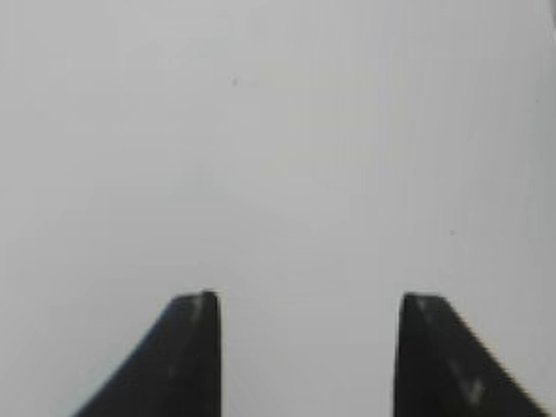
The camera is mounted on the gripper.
Between pixel [68, 187] and pixel [474, 36], what's closest to the camera?
pixel [68, 187]
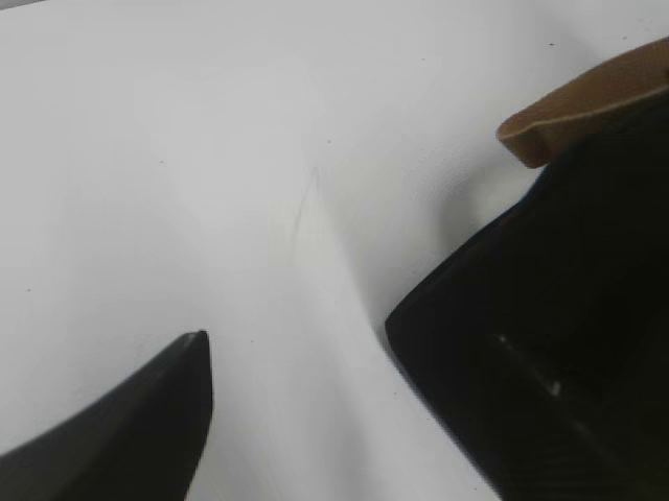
Between pixel [182, 109] and pixel [321, 452], what's closest to the camera?
pixel [321, 452]
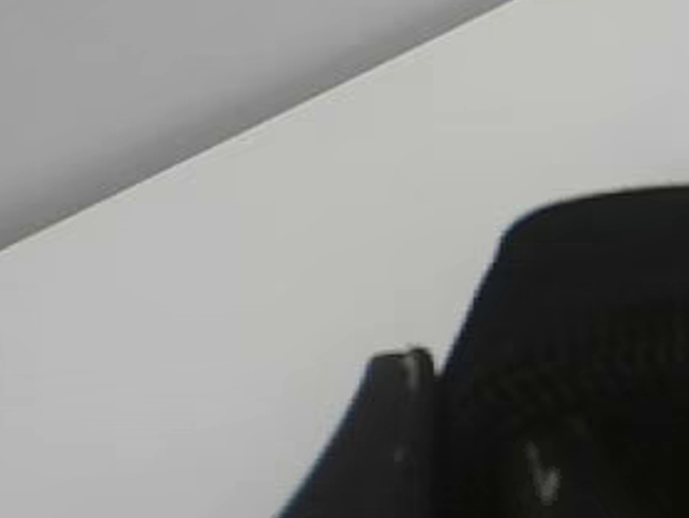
Between pixel [95, 442] and pixel [561, 115], what's closest to the camera?
pixel [95, 442]
